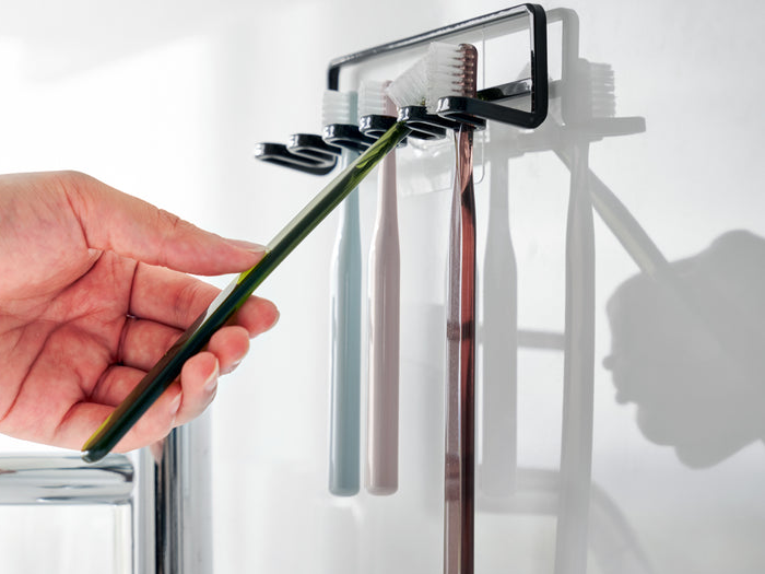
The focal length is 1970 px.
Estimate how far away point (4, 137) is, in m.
0.998
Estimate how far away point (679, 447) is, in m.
0.672
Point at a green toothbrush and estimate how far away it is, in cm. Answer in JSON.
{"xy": [235, 296], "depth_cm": 58.9}
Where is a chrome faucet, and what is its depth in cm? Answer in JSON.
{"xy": [140, 546], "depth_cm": 78.1}
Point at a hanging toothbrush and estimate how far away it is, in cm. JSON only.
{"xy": [462, 303], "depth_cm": 68.9}
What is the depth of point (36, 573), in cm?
92.8
